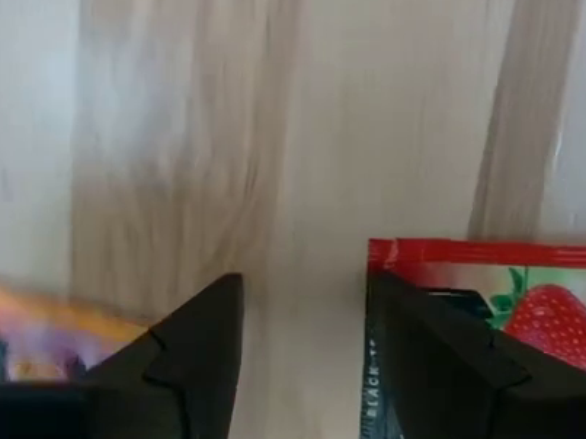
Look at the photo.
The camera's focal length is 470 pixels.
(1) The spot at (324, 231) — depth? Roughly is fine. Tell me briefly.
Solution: The distance between the lens and the spot at (324, 231) is 11 cm.
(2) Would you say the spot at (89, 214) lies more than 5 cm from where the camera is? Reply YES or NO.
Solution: YES
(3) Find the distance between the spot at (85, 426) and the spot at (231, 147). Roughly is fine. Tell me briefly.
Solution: The distance from the spot at (85, 426) to the spot at (231, 147) is 7 cm.
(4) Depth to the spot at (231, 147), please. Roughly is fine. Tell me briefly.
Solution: The spot at (231, 147) has a depth from the camera of 10 cm.
